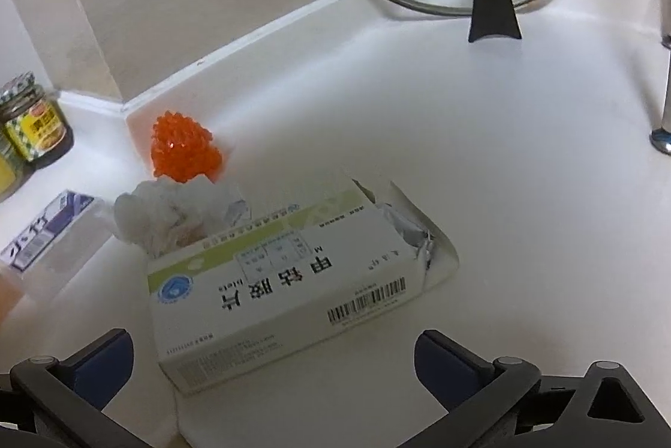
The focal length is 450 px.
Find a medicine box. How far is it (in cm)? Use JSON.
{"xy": [276, 286], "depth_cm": 19.5}
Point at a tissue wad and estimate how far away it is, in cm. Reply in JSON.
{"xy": [168, 214], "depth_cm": 25.3}
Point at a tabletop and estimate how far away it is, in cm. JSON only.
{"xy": [515, 172], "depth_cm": 24.4}
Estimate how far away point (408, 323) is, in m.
0.19
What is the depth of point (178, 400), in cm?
19.1
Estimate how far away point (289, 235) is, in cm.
21.7
